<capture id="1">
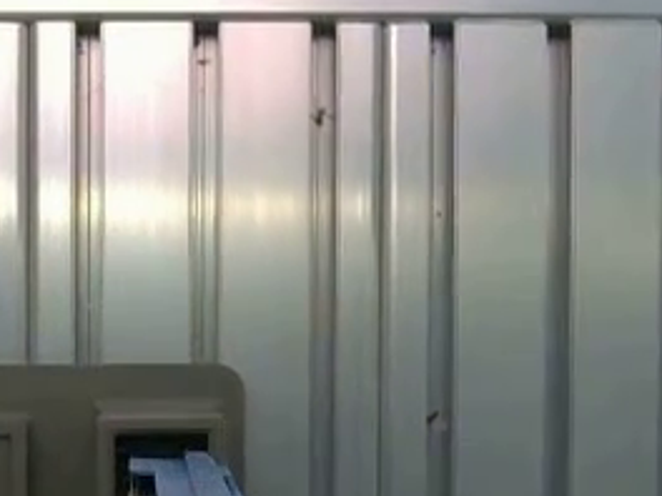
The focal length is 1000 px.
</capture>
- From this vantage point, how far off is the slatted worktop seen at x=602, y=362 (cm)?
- 35.7 cm
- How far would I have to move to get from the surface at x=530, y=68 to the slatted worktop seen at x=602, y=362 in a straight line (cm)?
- 10.3 cm
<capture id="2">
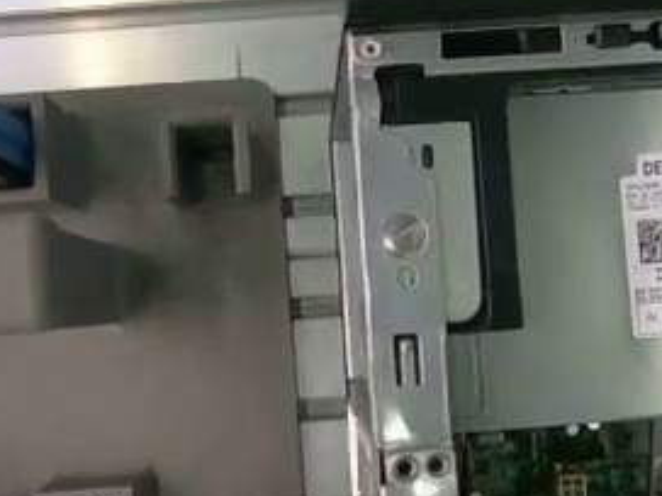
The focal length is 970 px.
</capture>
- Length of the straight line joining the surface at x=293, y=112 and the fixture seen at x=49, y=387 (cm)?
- 14.1 cm
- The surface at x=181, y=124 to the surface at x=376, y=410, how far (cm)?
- 16.2 cm
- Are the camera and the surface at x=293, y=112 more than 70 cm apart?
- No
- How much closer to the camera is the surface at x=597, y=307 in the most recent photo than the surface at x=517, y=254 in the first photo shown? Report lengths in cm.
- 13.6 cm
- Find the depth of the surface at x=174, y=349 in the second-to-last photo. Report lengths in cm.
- 33.0 cm
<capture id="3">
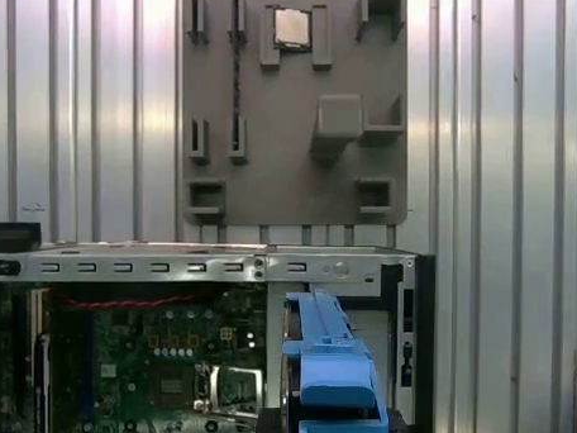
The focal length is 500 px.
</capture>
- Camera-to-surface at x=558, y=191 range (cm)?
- 46.9 cm
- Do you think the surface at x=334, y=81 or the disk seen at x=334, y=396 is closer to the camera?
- The disk seen at x=334, y=396
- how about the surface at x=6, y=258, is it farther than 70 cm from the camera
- No
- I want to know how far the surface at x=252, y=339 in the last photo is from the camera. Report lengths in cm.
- 45.2 cm
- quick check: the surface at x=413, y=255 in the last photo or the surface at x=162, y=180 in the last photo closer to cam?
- The surface at x=413, y=255 in the last photo
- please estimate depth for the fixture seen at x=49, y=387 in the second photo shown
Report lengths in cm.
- 36.6 cm
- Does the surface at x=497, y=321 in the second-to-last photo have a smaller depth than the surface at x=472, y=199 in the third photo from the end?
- Yes
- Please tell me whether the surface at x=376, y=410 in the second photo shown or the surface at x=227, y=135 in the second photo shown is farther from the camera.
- The surface at x=227, y=135 in the second photo shown
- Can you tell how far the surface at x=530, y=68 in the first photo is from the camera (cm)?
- 36.1 cm
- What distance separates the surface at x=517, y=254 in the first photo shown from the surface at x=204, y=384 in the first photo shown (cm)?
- 11.6 cm
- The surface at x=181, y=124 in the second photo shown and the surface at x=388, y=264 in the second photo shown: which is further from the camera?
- The surface at x=181, y=124 in the second photo shown
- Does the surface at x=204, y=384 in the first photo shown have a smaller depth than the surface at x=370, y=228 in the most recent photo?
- Yes
